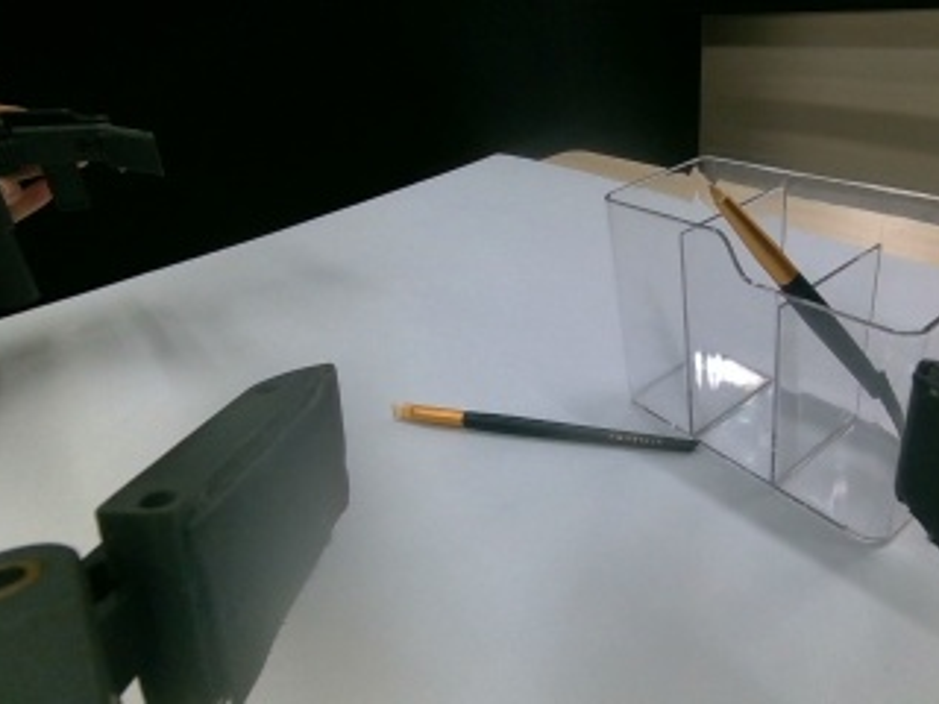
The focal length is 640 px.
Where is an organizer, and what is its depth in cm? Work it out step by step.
Position in the image: (737, 374)
Edges: (748, 471), (821, 178)
Size in pixels = √((821 - 748)² + (471 - 178)²) = 302 px
Physical size ≈ 11.4 cm
Depth = focal length × physical size / size in pixels = 640 × 11.4 / 302 = 24.2 cm
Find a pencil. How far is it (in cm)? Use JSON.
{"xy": [412, 412], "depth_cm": 30.8}
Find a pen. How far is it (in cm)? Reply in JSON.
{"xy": [776, 262], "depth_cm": 18.9}
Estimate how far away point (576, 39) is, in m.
1.107
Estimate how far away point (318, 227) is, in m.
0.583
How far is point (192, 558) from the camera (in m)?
0.050
